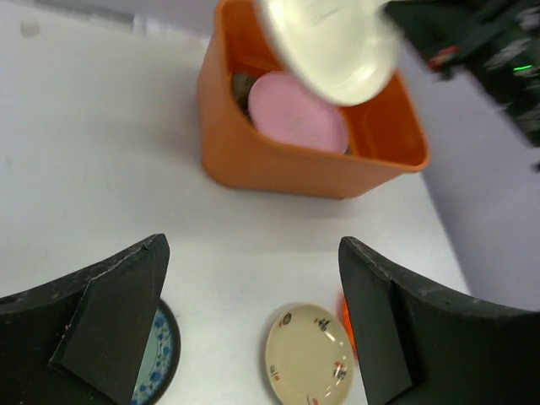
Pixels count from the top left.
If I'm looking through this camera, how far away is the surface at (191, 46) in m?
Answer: 0.639 metres
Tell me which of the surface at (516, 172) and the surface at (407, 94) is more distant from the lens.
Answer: The surface at (516, 172)
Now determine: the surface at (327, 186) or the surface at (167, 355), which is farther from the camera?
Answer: The surface at (327, 186)
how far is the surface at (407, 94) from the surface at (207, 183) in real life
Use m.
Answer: 0.402 metres
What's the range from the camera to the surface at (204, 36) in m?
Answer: 0.670 metres
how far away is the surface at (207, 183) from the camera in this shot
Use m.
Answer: 0.530 metres
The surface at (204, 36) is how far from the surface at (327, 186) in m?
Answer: 0.401 metres
